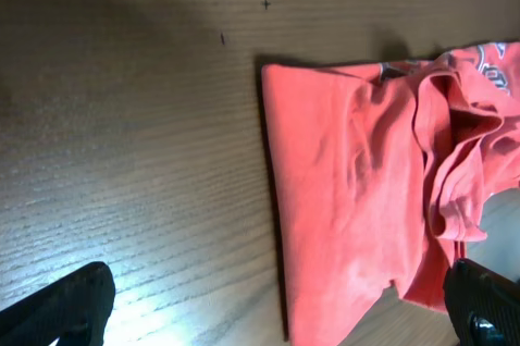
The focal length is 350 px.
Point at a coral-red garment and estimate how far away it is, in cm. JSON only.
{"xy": [397, 149], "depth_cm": 24.2}
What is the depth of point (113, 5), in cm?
16.3
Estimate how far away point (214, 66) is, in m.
0.195
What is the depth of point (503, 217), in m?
0.438
